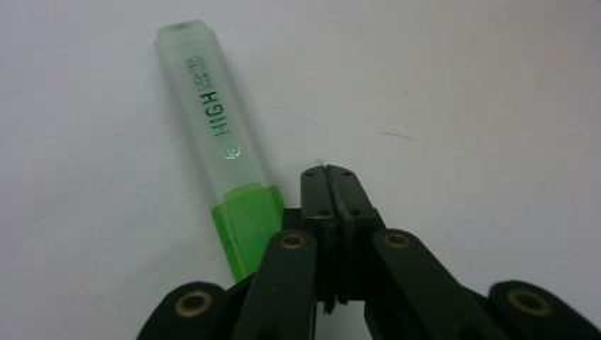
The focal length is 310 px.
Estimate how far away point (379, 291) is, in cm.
6.7
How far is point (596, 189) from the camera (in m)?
0.13
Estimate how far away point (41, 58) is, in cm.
12.8
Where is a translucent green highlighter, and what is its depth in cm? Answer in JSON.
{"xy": [213, 135], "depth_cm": 11.5}
